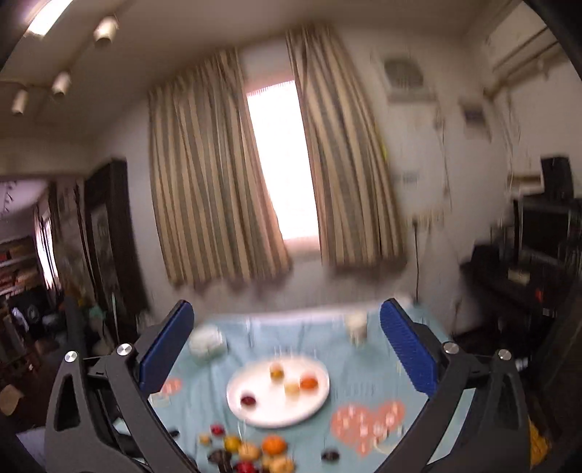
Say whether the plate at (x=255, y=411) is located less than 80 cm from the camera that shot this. Yes
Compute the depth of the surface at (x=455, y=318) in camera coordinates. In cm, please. 113.6 cm
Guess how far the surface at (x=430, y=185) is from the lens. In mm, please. 1080 mm
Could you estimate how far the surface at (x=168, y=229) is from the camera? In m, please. 1.372 m
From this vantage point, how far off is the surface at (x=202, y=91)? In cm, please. 118.1 cm
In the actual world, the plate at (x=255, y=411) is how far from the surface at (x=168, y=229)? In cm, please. 131.3 cm
